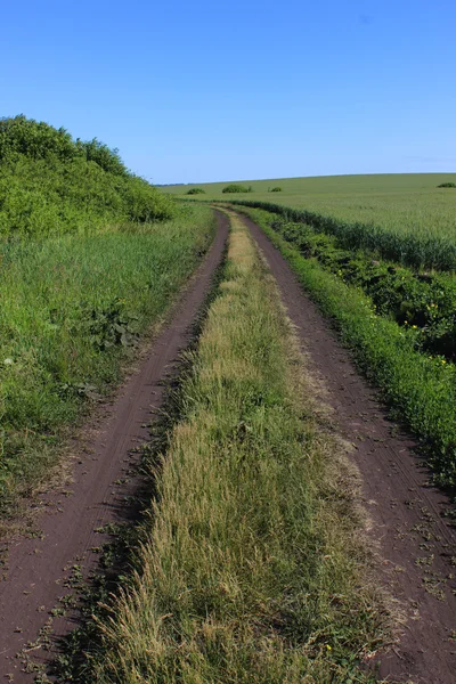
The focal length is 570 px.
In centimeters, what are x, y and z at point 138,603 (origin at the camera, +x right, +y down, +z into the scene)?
(-52, 151, 330)

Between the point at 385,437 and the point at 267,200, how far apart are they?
191 feet

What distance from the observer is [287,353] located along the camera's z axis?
9.23 m

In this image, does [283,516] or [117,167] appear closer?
[283,516]

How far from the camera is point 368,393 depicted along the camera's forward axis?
24.9 feet

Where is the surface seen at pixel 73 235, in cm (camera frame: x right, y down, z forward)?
(-490, -338, 1811)

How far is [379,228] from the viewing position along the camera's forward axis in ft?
66.6

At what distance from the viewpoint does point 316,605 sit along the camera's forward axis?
354 centimetres

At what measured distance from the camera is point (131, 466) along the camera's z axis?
5.70 m

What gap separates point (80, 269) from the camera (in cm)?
1241

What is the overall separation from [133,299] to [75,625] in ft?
29.5

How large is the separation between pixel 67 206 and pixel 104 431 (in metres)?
15.3

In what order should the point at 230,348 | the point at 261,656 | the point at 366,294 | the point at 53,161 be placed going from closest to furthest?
1. the point at 261,656
2. the point at 230,348
3. the point at 366,294
4. the point at 53,161

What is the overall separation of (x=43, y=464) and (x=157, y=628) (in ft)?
9.31

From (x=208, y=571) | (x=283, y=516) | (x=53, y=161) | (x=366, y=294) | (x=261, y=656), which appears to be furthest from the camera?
(x=53, y=161)

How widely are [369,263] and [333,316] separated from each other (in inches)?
224

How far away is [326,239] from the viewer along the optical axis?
2498 cm

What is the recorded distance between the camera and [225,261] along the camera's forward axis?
19.7m

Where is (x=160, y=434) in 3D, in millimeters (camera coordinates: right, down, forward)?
(-757, 1037, 6375)

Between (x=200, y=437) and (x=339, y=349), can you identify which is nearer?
(x=200, y=437)

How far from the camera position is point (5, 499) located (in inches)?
197

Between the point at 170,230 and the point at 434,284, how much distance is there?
47.5 feet

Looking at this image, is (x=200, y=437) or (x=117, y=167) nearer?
(x=200, y=437)
